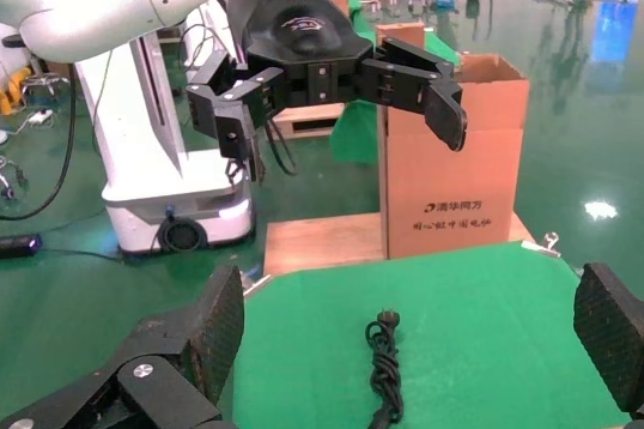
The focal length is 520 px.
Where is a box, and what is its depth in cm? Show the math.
Position in the image: (448, 189)
Edge pixels: (381, 159), (519, 152)
Apparent size = sqrt((519 - 381)^2 + (159 - 152)^2) = 138 px
Actual size: about 38.5 cm
Distance from the camera = focal length * actual size / apparent size = 520 * 38.5 / 138 = 145.1 cm
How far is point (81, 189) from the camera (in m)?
2.657
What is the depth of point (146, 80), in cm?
186.2
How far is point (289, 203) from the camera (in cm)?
237.9
